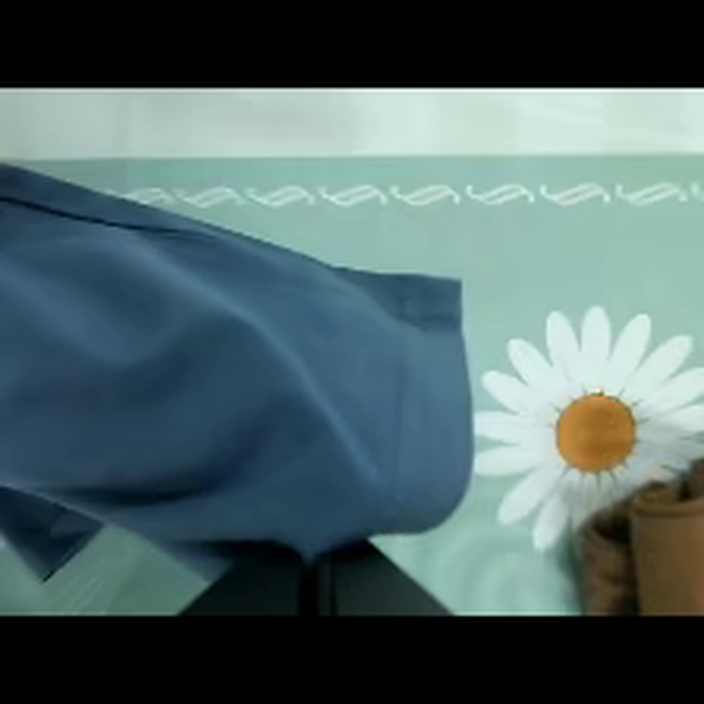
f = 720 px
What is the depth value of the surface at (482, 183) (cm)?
I'd estimate 36.2 centimeters.
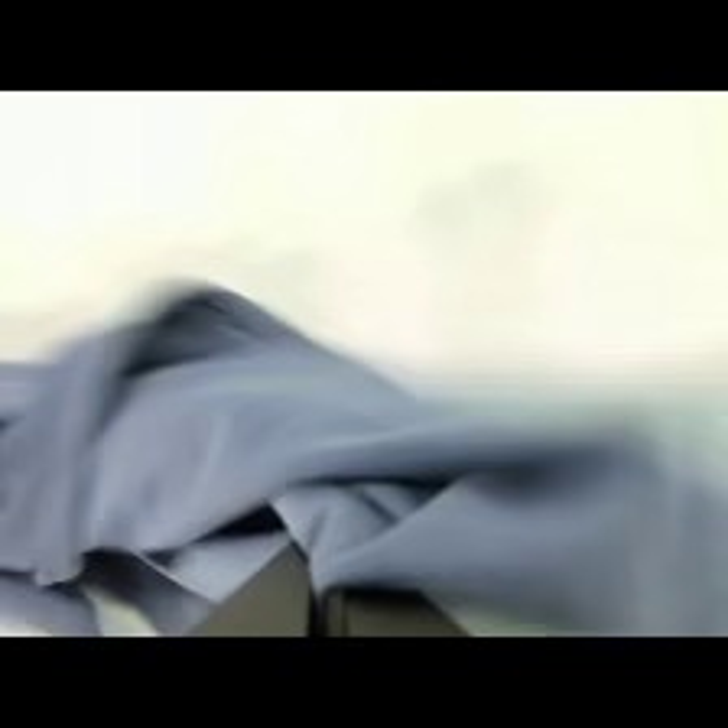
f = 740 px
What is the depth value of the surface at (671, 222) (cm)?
I'd estimate 19.1 centimeters.
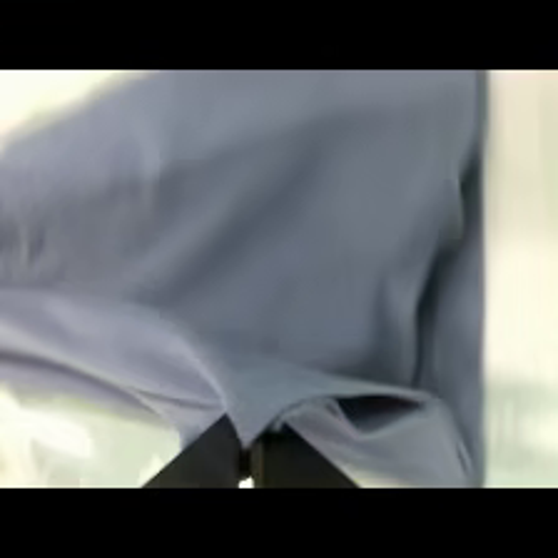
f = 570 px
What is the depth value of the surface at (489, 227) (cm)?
I'd estimate 19.7 centimeters.
